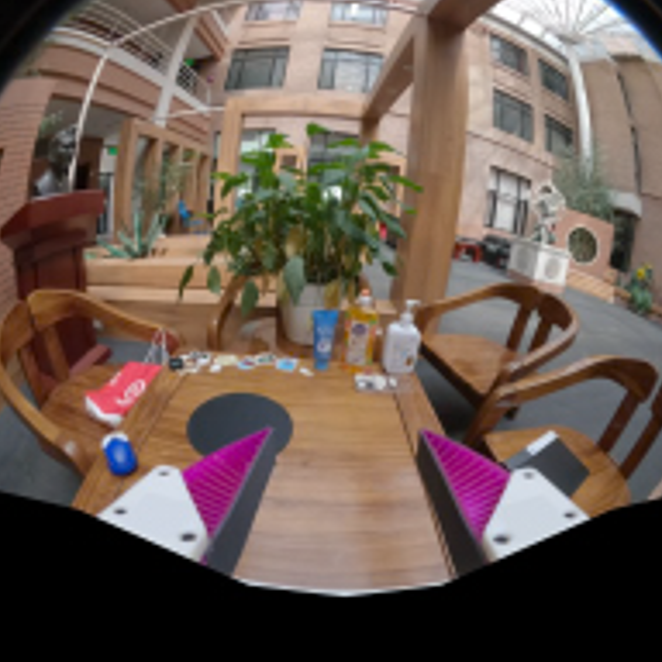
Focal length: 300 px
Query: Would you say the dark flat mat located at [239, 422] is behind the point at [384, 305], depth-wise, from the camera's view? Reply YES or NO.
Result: NO
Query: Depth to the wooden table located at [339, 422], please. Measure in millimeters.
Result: 601 millimeters
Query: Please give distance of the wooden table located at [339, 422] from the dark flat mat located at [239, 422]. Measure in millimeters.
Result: 203 millimeters
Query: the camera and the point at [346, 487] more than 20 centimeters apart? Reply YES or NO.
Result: YES
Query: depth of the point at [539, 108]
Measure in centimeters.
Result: 513.2 centimeters
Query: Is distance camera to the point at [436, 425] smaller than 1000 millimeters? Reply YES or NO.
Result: YES
